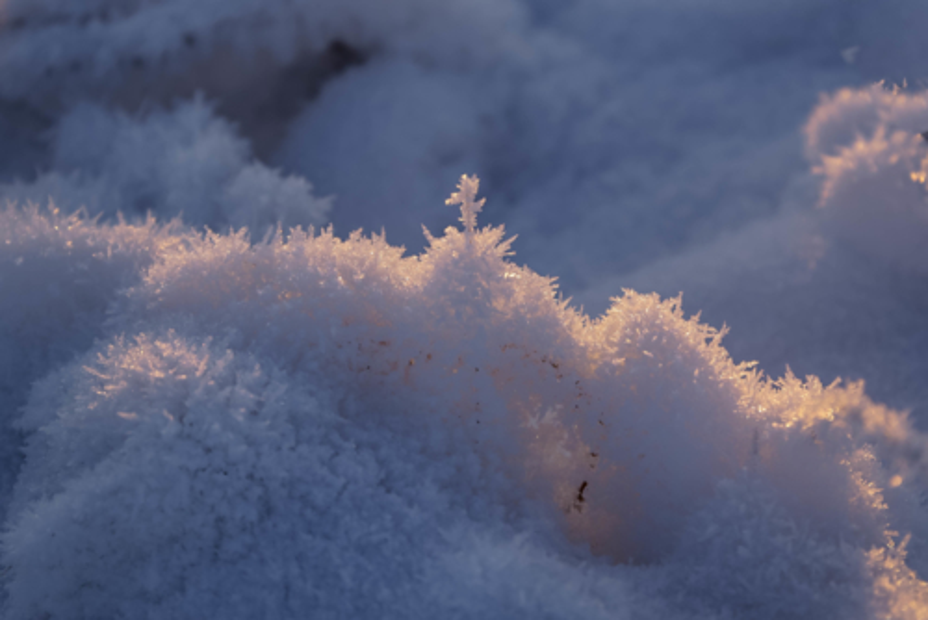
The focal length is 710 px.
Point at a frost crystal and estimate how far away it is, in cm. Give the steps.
Position in the image: (468, 205)
Edge pixels: (466, 175), (470, 245)
Size in pixels = sqrt((470 - 466)**2 + (245 - 175)**2) = 70 px
Physical size ~ 1.4 cm
Distance = focal length * physical size / size in pixels = 710 * 1.4 / 70 = 14.2 cm
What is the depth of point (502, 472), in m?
0.14
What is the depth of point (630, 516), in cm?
14.2
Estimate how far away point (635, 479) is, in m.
0.14
